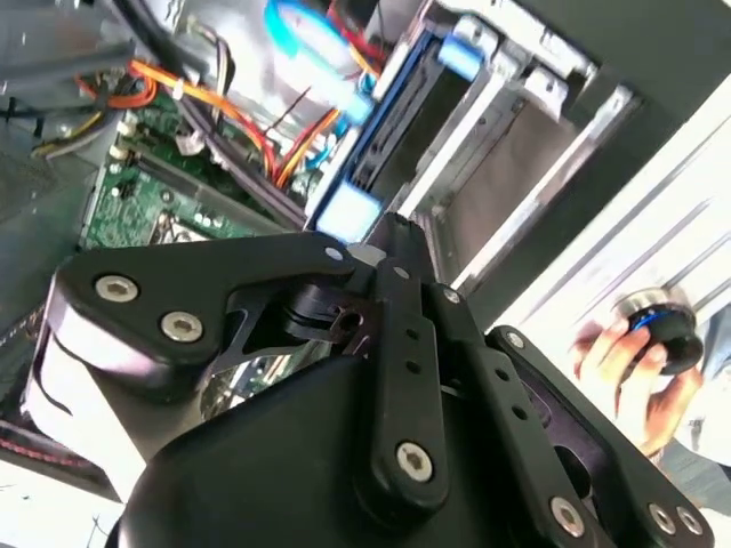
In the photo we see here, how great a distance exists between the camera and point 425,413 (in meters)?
0.075

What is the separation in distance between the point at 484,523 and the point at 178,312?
0.059 m

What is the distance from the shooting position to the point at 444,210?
0.369 m

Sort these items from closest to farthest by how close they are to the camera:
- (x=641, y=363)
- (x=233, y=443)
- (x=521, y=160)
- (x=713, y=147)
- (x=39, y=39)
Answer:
(x=233, y=443) → (x=39, y=39) → (x=521, y=160) → (x=713, y=147) → (x=641, y=363)

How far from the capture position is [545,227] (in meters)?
0.192

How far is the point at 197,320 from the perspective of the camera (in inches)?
2.94

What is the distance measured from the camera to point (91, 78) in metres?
0.293

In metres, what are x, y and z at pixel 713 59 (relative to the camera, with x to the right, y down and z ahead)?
(0.121, -0.074, 0.156)

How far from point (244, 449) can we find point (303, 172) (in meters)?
0.256

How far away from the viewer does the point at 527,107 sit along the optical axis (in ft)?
0.996

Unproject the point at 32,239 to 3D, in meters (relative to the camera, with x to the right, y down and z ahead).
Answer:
(-0.241, -0.023, 0.324)

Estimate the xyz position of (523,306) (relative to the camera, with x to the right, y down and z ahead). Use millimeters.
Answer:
(149, 33, 422)

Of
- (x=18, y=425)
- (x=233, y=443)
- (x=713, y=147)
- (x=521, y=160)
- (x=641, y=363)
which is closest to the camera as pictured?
(x=233, y=443)

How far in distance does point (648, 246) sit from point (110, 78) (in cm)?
43.6

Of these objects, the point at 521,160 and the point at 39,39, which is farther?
the point at 521,160

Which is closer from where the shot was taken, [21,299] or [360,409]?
[360,409]

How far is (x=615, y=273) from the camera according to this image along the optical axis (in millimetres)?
399

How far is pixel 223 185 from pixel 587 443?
0.291 metres

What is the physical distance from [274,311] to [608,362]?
0.374 m

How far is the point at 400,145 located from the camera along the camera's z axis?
198 mm

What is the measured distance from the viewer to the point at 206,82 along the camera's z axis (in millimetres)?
331

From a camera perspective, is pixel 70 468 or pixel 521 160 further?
pixel 70 468

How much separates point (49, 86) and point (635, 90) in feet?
1.259
